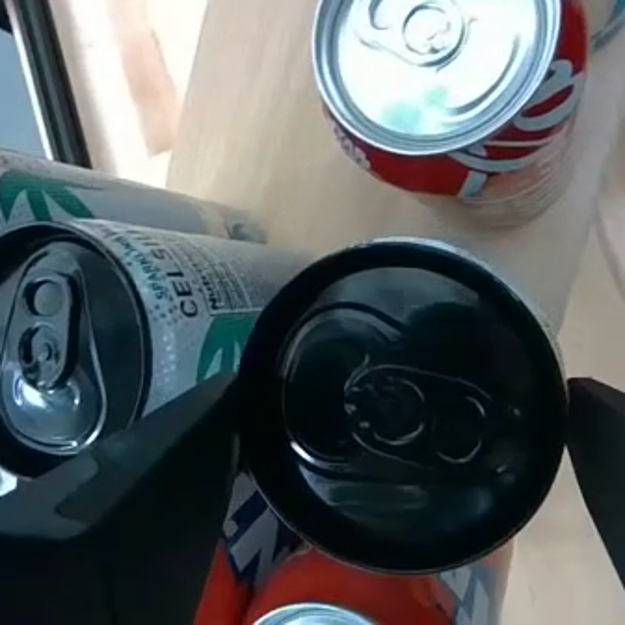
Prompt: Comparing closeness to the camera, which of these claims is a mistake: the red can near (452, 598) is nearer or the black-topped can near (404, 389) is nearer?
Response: The red can is nearer.

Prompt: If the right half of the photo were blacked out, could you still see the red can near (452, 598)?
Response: No.

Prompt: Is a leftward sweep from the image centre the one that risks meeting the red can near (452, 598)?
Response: No.

